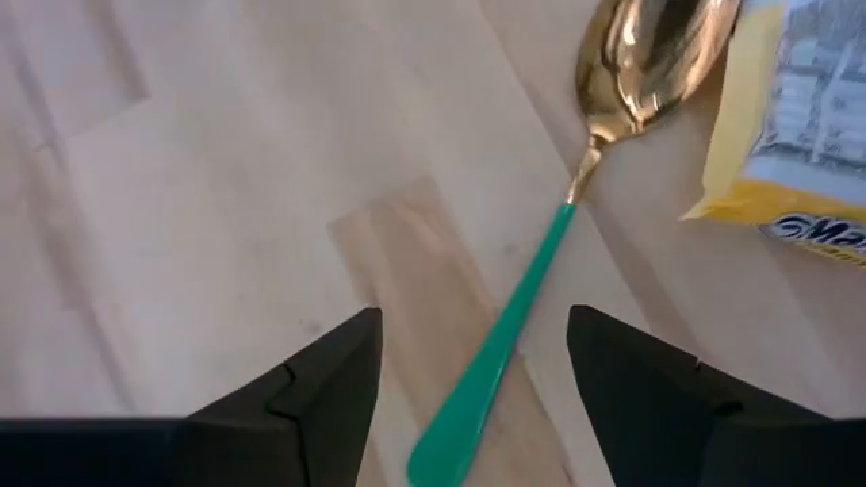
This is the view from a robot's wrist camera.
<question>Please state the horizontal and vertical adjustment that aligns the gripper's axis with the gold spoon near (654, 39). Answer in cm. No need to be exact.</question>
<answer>right by 6; up by 7</answer>
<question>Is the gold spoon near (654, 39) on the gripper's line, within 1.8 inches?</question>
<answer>no</answer>
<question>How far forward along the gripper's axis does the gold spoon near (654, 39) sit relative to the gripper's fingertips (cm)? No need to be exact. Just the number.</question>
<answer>6</answer>
